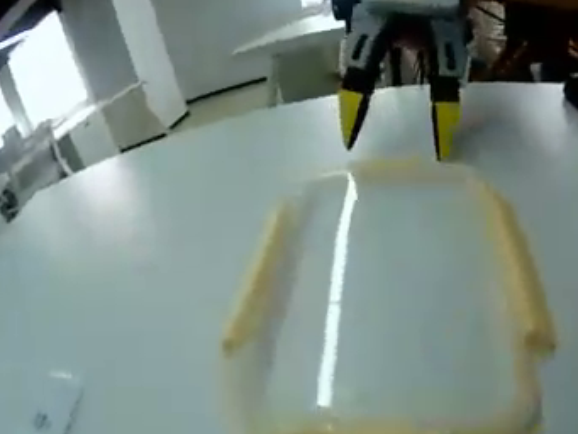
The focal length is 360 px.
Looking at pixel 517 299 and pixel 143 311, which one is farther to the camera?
pixel 143 311

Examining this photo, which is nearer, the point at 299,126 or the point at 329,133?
the point at 329,133

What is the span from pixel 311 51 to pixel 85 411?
2.06m

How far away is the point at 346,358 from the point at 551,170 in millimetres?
226

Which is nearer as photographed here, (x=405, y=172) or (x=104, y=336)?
(x=104, y=336)

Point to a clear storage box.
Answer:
[382,306]

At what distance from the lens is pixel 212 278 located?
23.8 cm

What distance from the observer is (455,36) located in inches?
9.52

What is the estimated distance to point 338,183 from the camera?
289 mm

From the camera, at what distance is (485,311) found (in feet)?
0.50

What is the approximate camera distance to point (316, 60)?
1953mm

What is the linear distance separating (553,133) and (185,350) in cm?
37.3

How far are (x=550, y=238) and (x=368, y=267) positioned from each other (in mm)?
117

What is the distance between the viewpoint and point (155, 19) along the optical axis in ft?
12.38

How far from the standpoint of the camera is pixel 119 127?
353.4 cm

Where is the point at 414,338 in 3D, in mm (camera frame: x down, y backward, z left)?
(57, -155, -59)

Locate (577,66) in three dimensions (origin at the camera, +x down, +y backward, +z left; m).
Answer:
(-0.484, -0.708, -0.768)

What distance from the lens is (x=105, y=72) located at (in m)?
3.59
